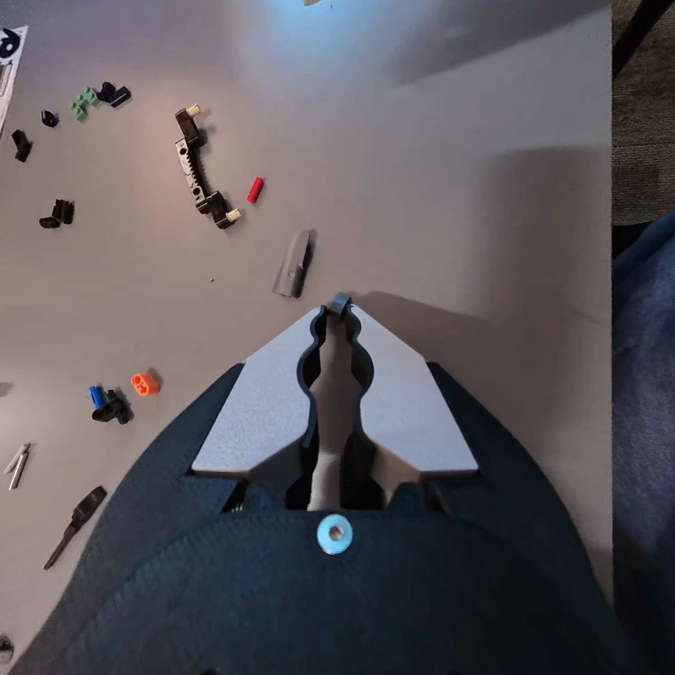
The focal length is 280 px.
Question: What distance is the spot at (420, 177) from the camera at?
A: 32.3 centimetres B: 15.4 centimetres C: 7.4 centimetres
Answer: B

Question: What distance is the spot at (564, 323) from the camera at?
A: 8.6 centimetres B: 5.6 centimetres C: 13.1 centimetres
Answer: C

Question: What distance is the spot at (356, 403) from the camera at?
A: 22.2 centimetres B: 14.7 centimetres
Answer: B

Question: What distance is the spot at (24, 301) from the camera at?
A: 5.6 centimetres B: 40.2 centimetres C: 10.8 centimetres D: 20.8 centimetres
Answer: D

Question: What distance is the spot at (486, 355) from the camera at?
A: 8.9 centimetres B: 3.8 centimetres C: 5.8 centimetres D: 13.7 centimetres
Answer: D

